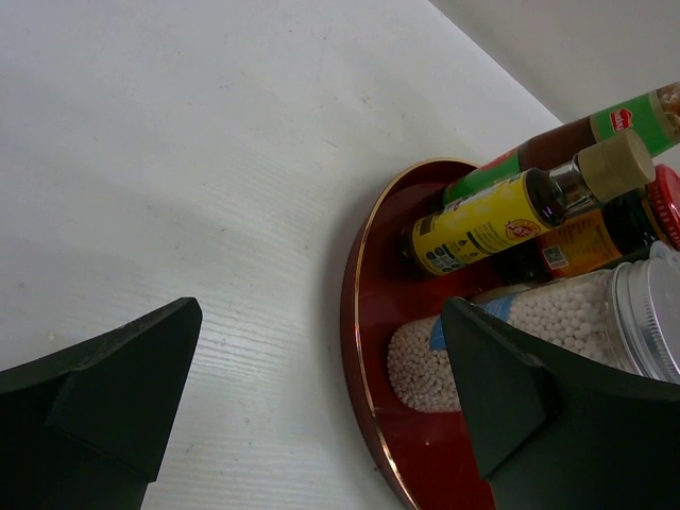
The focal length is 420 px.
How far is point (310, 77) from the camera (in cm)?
31.1
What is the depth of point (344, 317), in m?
0.250
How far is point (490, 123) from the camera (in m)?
0.459
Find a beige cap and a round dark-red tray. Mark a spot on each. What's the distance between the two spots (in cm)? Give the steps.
Beige cap: pixel (617, 165), depth ~ 19.5 cm
Round dark-red tray: pixel (421, 452), depth ~ 26.1 cm
Gap in the image plane ~ 18.5 cm
Depth gap = 26.1 - 19.5 = 6.6 cm
Straight-line distance = sqrt(gap in the image plane**2 + depth gap**2) = sqrt(18.5**2 + 6.6**2) = 19.6 cm
